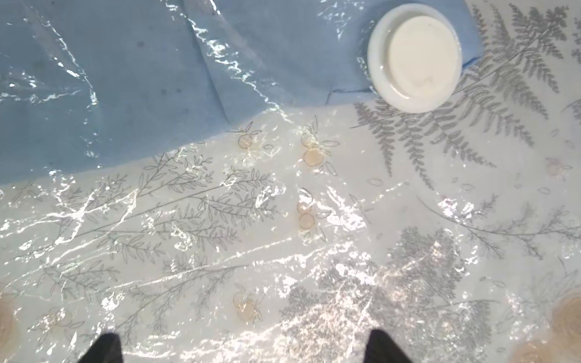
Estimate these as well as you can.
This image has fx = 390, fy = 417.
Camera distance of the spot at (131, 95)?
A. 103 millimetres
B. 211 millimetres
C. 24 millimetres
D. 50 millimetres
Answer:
B.
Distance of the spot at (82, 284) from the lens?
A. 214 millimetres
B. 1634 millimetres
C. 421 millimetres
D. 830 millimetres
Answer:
A.
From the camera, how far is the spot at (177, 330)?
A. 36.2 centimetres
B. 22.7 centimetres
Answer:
B.
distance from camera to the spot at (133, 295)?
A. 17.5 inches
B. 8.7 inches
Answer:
B.
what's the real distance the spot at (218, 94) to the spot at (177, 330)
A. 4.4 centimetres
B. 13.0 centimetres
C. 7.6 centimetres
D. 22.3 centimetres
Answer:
B.
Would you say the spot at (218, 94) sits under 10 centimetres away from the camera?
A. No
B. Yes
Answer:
A.
